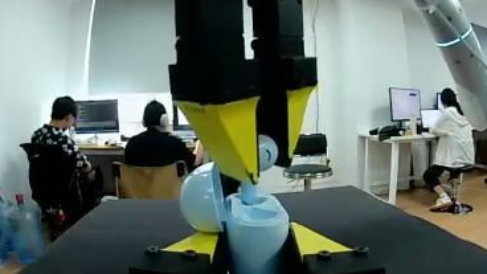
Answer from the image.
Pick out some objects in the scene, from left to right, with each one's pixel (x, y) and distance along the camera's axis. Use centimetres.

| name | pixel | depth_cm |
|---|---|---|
| office chair | [53, 176] | 156.3 |
| computer monitor | [101, 115] | 245.8 |
| office chair | [132, 182] | 150.7 |
| round stool | [306, 172] | 188.7 |
| office chair | [315, 144] | 207.1 |
| white desk | [396, 143] | 226.8 |
| computer monitor | [405, 103] | 260.9 |
| computer monitor | [429, 118] | 265.0 |

